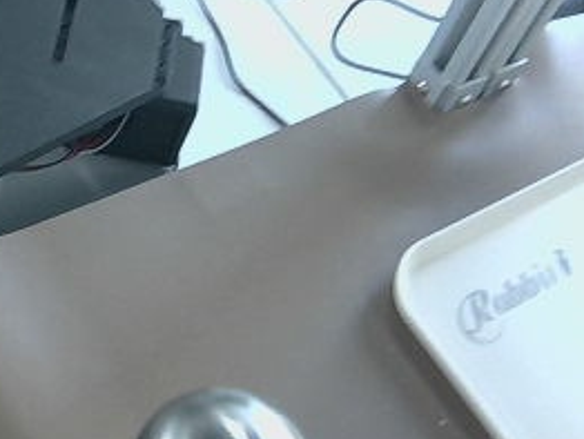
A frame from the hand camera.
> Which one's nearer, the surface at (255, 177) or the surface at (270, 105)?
the surface at (255, 177)
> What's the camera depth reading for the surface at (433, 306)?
22.8 inches
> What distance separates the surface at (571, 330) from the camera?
23.5 inches
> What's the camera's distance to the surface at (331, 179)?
24.0 inches
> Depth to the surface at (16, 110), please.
21.6 inches
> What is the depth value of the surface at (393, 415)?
21.2 inches
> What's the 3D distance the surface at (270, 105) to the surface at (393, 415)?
11.9 inches
